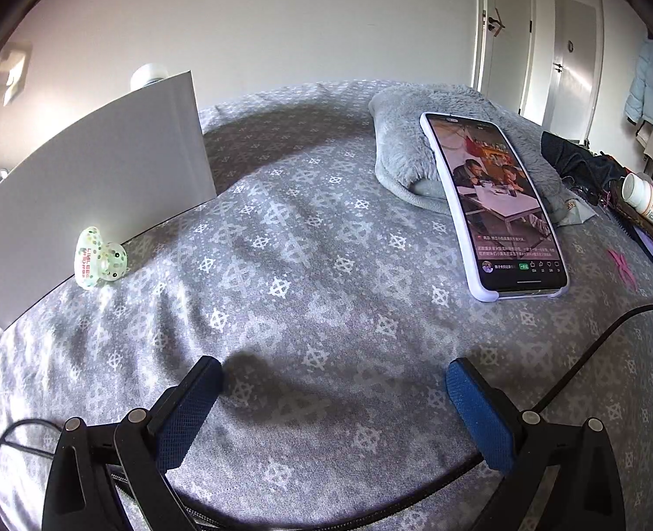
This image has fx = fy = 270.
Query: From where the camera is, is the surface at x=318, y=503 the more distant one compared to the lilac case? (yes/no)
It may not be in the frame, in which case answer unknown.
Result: No.
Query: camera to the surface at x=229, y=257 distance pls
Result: 163 millimeters.
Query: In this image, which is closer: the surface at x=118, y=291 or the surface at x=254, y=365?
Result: The surface at x=254, y=365.
